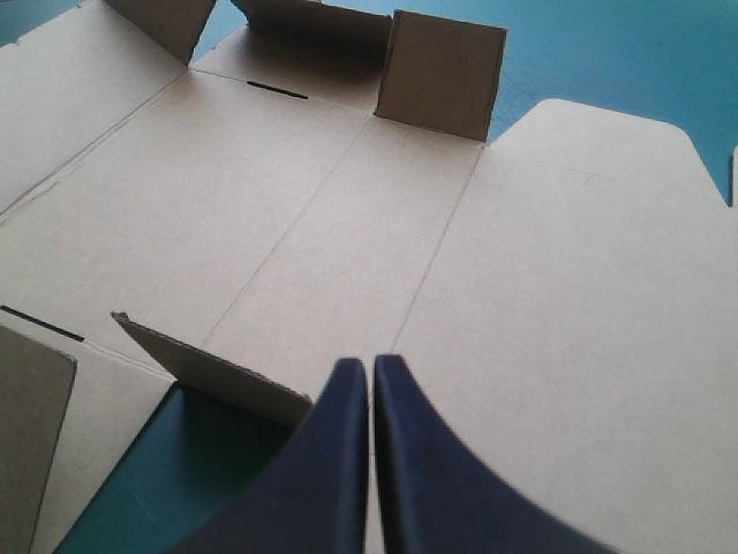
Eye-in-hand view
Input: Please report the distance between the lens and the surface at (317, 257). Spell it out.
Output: Three hundred sixty-nine millimetres.
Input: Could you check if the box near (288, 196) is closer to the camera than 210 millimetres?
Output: No.
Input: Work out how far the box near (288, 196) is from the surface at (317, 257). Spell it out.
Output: Sixty-four millimetres.
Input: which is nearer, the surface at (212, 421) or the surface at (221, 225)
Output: The surface at (212, 421).
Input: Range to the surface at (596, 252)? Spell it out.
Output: Three hundred eighty-three millimetres.
